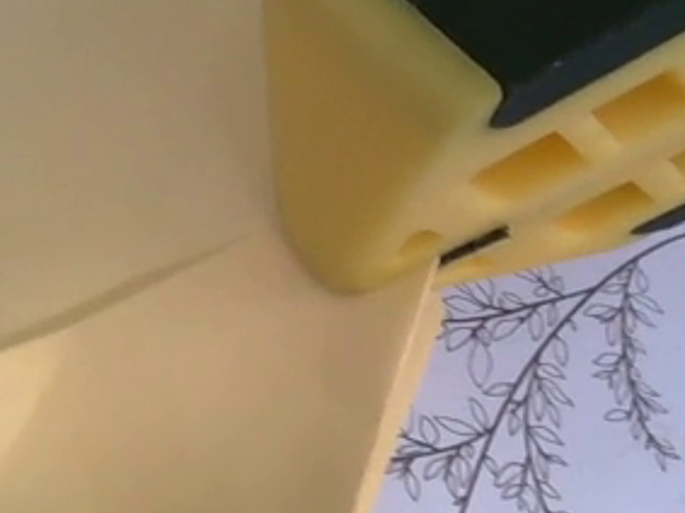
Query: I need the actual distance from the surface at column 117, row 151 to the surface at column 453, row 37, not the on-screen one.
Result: about 91 mm
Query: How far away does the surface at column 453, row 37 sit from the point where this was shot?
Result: about 77 mm
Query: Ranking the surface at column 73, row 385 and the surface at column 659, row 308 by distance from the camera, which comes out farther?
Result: the surface at column 659, row 308
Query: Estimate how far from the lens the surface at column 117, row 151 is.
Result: about 156 mm
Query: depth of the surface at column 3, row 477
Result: about 130 mm
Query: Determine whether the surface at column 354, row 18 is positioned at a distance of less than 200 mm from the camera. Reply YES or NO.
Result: YES
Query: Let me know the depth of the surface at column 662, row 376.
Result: about 184 mm
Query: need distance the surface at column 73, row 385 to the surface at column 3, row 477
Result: about 17 mm
